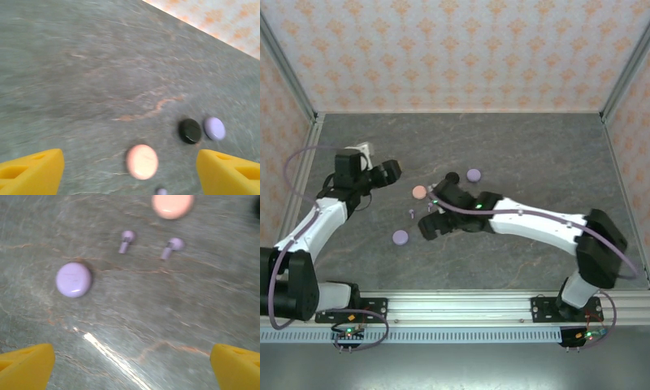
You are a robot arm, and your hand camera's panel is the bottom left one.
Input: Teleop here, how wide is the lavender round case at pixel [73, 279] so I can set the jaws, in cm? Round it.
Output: ~5 centimeters
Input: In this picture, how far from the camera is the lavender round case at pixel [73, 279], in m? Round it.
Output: ~0.22 meters
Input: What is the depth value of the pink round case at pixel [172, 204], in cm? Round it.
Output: ~20 centimeters
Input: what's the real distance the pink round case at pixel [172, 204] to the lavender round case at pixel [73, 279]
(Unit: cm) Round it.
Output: ~16 centimeters
